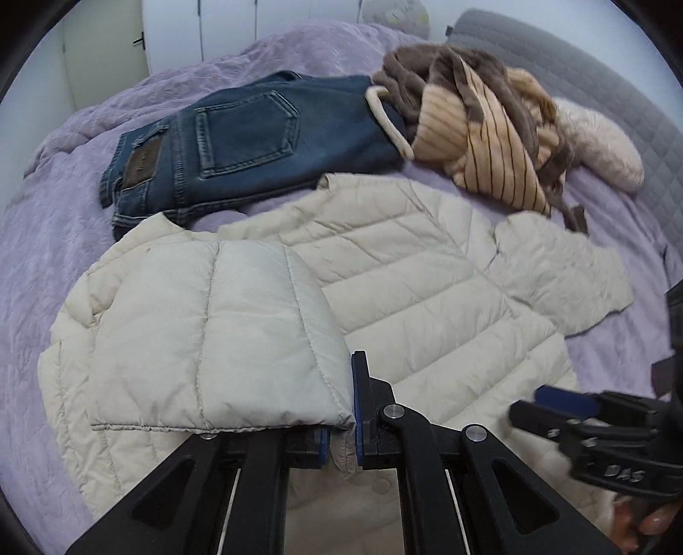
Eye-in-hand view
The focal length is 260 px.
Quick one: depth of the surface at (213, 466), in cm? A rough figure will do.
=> 5 cm
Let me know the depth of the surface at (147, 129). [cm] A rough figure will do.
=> 23 cm
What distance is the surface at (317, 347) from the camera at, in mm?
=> 95 mm
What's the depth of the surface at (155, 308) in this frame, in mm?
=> 88 mm
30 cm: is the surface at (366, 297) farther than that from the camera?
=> no
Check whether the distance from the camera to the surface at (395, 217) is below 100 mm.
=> no
